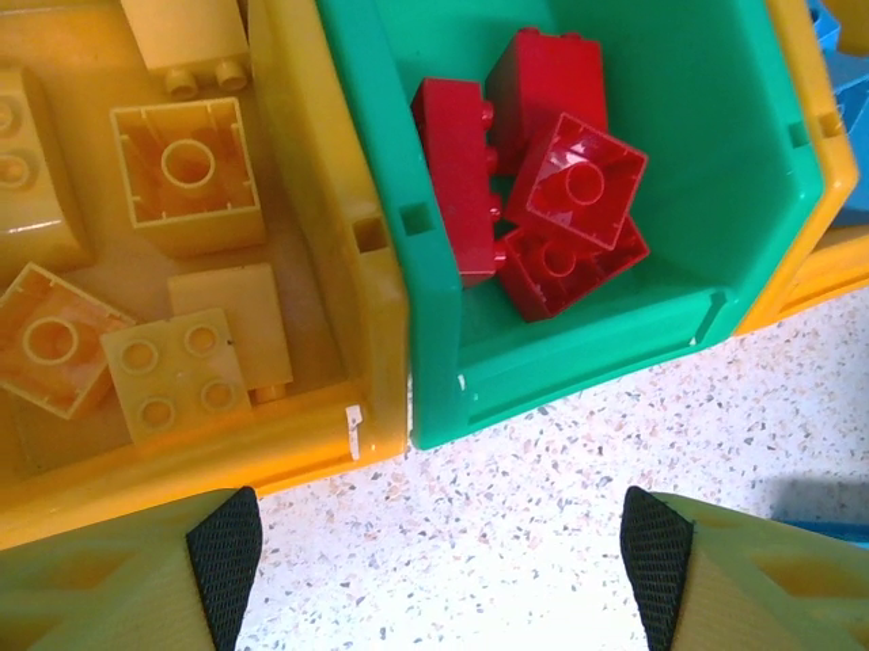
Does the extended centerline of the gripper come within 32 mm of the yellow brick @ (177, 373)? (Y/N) N
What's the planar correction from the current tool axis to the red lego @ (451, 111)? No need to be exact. 2 mm to the right, 57 mm up
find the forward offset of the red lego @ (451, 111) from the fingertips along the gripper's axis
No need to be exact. 111 mm
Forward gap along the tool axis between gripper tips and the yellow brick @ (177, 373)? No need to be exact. 52 mm
